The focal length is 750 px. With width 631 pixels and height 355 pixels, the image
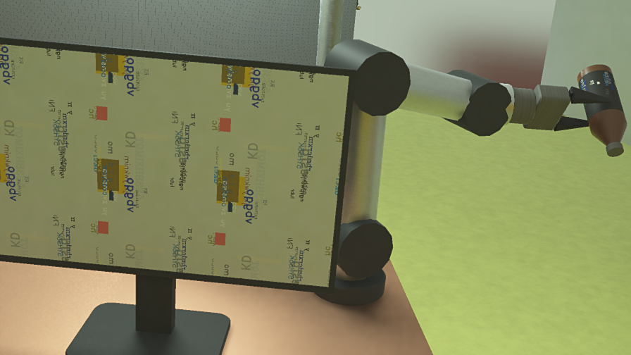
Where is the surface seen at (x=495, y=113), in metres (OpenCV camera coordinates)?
(0.335, -0.119, 1.400)

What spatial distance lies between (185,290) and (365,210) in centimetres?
33.9

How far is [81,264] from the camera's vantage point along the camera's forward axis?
1103 mm

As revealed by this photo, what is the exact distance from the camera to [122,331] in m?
1.141

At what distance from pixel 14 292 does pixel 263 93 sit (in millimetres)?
575

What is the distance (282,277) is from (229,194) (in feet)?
0.478

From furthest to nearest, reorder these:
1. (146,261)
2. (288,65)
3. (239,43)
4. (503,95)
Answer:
(239,43) > (503,95) > (146,261) > (288,65)

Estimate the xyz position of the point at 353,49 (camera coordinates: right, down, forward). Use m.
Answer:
(0.060, -0.204, 1.203)

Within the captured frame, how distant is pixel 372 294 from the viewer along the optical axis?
4.264 feet

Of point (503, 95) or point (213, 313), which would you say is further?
point (503, 95)

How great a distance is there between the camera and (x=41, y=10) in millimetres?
1974

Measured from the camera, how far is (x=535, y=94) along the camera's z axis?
142.7 centimetres

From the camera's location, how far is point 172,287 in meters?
1.123

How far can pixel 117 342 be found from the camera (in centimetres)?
111.1

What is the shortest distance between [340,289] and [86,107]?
524 mm

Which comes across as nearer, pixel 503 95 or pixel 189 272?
pixel 189 272

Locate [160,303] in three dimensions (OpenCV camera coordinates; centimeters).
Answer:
(-23.3, 18.9, 112.8)

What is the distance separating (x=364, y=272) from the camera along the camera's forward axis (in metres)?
1.289

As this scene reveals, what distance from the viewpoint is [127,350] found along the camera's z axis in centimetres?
109.4

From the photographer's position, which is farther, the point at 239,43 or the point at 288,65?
the point at 239,43

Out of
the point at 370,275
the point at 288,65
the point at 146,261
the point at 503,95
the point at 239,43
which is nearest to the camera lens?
the point at 288,65

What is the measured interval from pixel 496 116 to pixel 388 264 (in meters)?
0.349

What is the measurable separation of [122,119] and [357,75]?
0.360 meters
